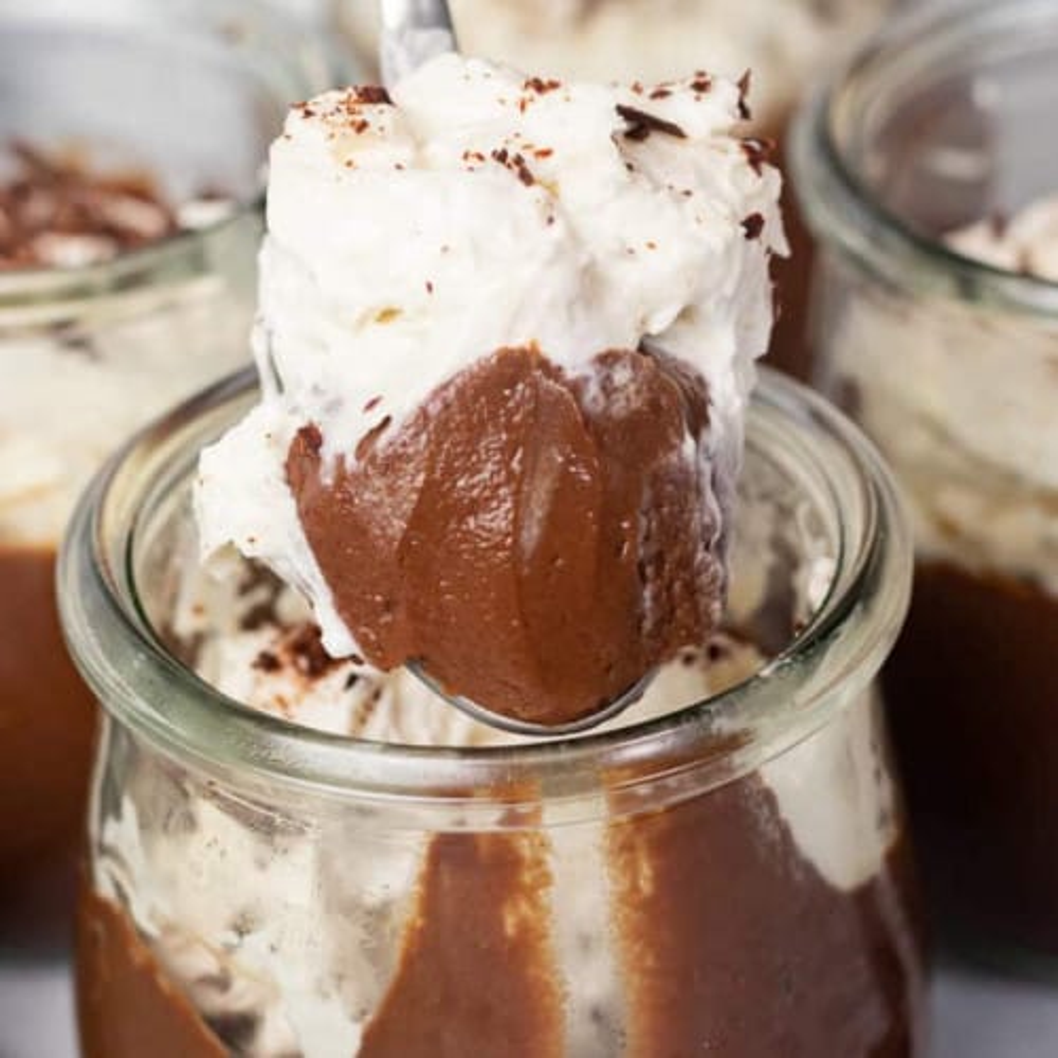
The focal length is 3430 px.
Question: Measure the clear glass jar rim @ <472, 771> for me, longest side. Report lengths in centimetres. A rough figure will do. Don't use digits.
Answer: seven centimetres

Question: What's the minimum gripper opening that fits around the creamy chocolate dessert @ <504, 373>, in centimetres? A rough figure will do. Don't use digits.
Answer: four centimetres

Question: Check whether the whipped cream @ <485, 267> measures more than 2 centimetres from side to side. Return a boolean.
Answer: true

